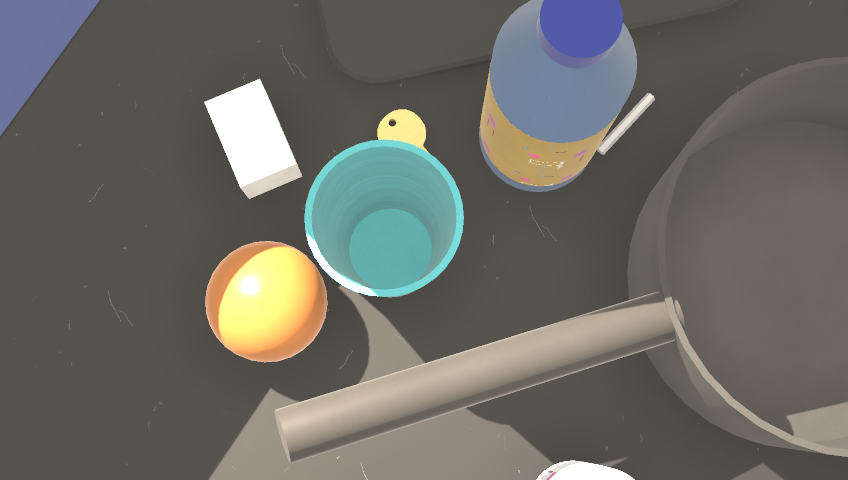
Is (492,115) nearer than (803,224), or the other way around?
(492,115)

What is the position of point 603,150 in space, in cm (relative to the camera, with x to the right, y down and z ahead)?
(8.9, -4.5, 62.0)

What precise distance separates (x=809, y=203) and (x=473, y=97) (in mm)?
175

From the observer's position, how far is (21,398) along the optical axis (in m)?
0.607

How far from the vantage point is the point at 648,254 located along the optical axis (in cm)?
54.6

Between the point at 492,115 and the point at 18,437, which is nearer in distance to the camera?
the point at 492,115

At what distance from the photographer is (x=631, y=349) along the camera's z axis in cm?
51.7

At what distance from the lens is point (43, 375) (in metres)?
0.609

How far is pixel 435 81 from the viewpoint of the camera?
630 mm

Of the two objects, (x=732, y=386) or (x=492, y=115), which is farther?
(x=732, y=386)

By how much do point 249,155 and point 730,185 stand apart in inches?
9.32

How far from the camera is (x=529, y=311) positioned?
0.613 m

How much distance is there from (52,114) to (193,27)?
0.083 m

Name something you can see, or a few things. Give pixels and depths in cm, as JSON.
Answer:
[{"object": "cup", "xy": [384, 218], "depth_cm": 61.6}, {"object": "block", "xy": [253, 139], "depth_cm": 59.4}]

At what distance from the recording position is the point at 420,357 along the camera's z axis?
610mm

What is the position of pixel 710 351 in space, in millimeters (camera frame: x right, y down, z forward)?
(139, 54, 606)

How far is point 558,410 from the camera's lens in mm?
606

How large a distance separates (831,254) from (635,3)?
0.158 metres
